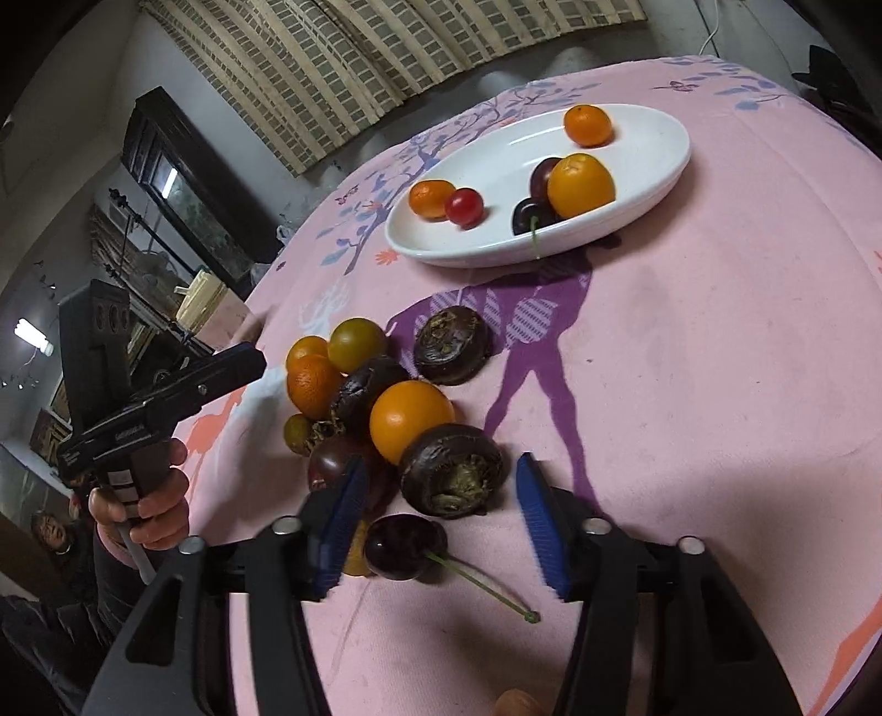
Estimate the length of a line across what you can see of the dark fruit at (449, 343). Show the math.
Actual size ~ 3.7 cm
Endpoints: (425, 325), (481, 367)
Size in the image = sqrt((481 - 425)**2 + (367 - 325)**2) = 70 px
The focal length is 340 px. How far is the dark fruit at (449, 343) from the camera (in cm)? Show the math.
Depth = focal length * actual size / size in the image = 340 * 3.7 / 70 = 18.0 cm
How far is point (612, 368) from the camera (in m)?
0.128
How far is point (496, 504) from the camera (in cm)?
12.3
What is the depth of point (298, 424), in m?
0.194
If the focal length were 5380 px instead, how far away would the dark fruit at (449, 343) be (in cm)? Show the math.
Depth = focal length * actual size / size in the image = 5380 * 3.7 / 70 = 284.4 cm
